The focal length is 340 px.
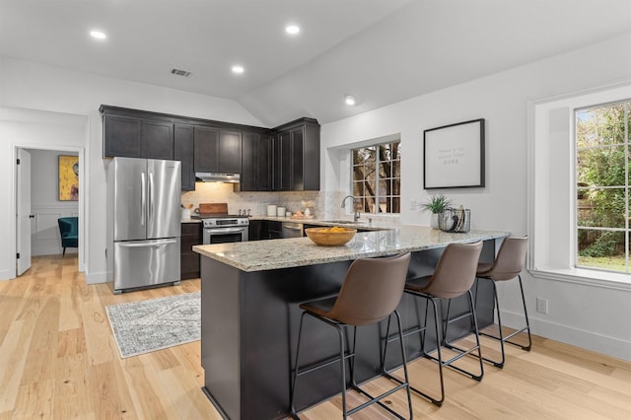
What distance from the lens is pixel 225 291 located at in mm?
1840

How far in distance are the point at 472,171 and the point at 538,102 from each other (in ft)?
2.64

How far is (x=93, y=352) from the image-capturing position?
268 centimetres

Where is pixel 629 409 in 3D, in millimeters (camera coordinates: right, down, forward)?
(1793, 1140, 1970)

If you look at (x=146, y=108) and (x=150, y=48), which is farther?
(x=146, y=108)

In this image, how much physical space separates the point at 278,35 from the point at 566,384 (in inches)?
149

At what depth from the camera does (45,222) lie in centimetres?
708

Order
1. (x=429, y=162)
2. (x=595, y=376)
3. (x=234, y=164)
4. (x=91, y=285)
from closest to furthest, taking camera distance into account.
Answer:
(x=595, y=376) → (x=429, y=162) → (x=91, y=285) → (x=234, y=164)

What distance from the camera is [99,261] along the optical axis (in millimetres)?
4902

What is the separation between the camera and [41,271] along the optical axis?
18.2 ft

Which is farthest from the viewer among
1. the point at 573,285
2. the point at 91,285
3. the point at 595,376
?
the point at 91,285

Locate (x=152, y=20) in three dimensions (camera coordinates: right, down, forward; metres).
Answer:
(-1.56, -1.82, 3.30)

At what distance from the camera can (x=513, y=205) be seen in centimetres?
315

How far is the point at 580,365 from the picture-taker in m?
2.49

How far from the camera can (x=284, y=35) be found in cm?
353

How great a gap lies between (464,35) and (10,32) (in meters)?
4.55

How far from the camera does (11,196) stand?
5070 millimetres

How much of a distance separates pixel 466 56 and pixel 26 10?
410 cm

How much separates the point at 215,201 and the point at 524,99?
4679 mm

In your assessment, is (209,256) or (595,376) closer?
(209,256)

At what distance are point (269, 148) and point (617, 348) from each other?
16.7ft

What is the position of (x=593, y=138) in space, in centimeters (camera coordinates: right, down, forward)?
(238, -61, 296)

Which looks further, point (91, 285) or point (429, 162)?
point (91, 285)
